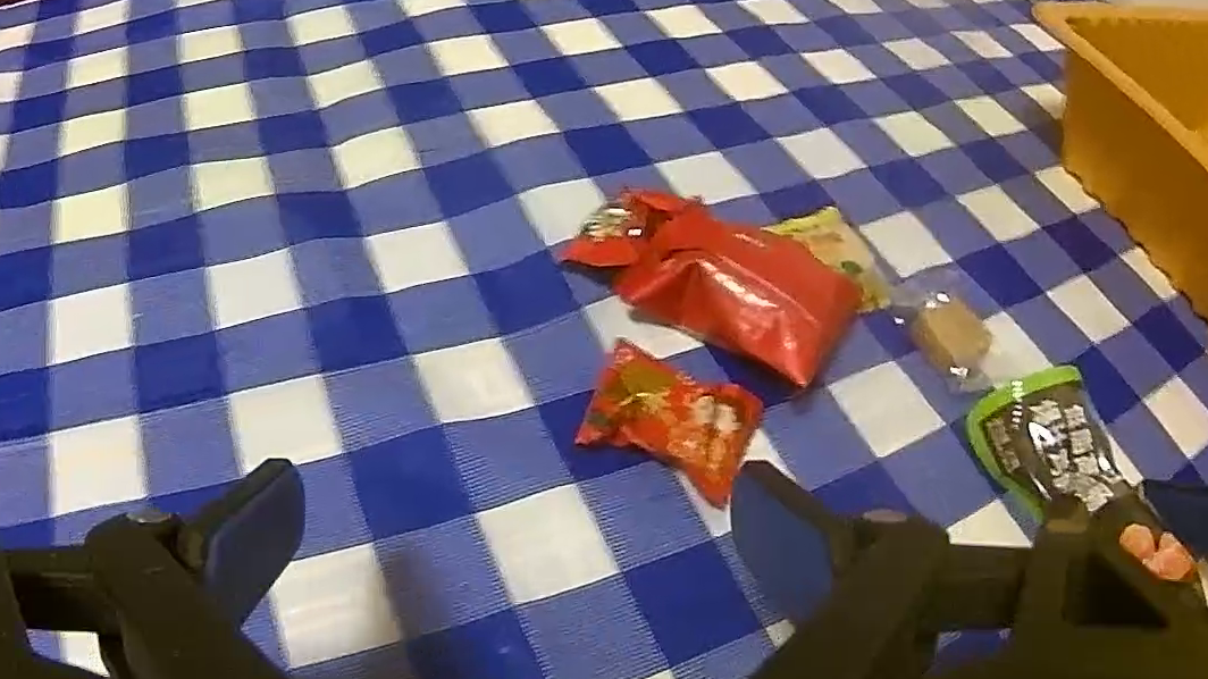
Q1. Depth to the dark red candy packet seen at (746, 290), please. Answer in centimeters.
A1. 24 cm.

